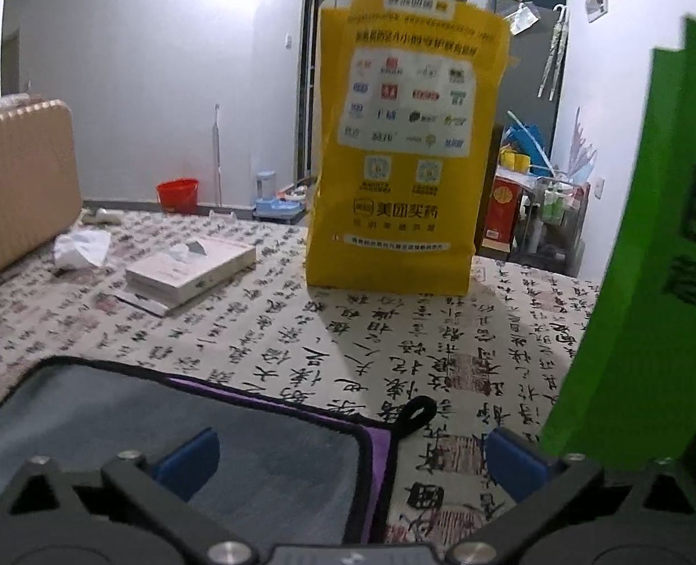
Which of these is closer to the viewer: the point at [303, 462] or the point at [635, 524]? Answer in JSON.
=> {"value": "point at [635, 524]"}
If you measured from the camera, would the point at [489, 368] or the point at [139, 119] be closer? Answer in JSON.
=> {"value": "point at [489, 368]"}
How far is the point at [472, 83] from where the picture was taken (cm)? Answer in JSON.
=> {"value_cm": 33.5}
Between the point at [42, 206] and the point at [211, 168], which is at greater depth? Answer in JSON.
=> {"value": "point at [211, 168]"}
